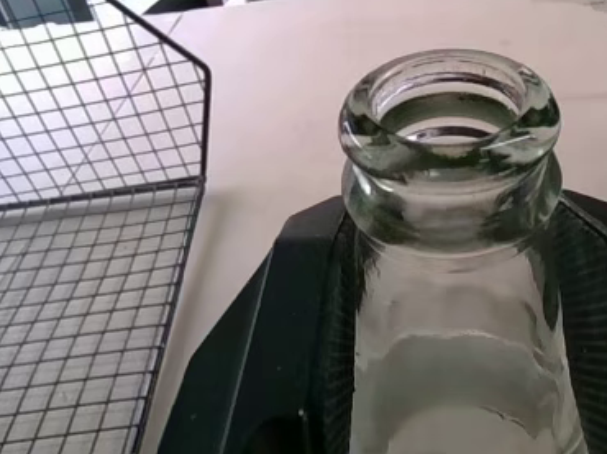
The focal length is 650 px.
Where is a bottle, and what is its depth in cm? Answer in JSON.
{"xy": [471, 290], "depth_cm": 8.2}
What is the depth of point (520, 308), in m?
0.086
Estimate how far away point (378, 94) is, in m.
0.083
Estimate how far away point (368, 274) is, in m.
0.087
